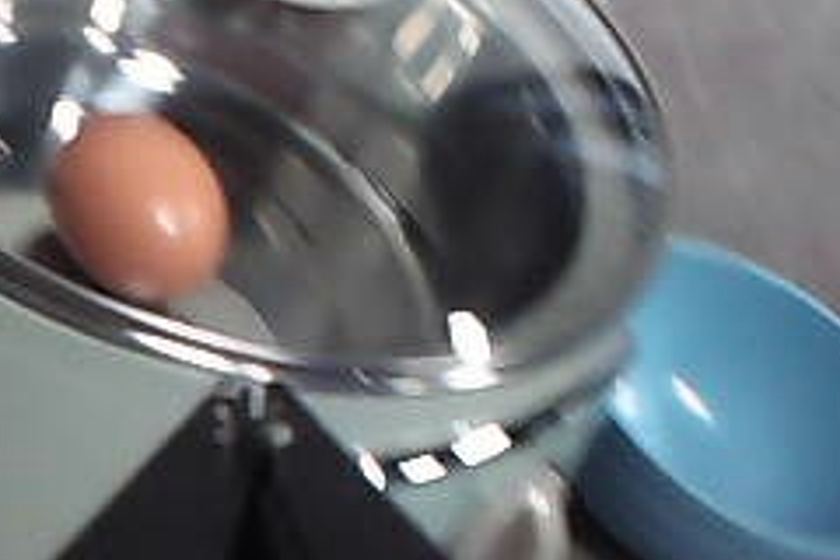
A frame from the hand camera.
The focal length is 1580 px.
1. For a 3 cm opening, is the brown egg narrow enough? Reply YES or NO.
NO
